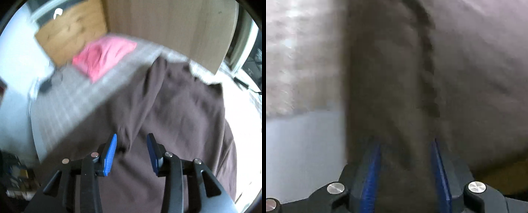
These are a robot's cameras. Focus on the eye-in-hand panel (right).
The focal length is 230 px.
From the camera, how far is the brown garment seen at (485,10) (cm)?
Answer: 24.3 cm
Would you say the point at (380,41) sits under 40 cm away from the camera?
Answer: Yep
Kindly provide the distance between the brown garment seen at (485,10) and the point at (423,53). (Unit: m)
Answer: 0.107 m
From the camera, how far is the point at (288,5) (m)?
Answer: 0.216 m
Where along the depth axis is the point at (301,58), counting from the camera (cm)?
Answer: 20.1 cm
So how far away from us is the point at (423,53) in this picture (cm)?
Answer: 21.2 cm
